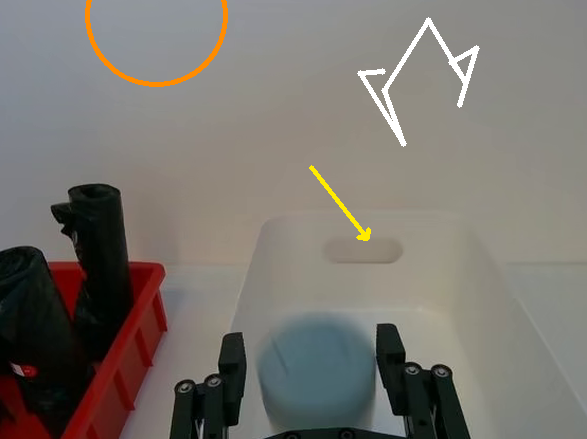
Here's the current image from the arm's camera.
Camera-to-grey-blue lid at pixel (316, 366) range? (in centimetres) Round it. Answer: 15 centimeters.
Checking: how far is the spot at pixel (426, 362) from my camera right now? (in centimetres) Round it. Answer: 37 centimeters.
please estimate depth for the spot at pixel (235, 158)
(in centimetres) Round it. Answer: 46 centimeters.
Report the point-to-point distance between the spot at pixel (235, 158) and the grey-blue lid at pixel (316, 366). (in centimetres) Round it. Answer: 34 centimeters.
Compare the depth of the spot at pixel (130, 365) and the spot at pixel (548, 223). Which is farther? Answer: The spot at pixel (548, 223).
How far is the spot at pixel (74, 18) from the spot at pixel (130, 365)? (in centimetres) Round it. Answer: 33 centimeters.
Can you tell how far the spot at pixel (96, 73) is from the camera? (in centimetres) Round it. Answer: 42 centimeters.
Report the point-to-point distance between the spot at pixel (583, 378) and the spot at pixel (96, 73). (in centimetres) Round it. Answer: 54 centimeters.
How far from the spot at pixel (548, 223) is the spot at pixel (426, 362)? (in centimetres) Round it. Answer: 23 centimeters.
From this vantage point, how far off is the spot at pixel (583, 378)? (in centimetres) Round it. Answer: 35 centimeters.
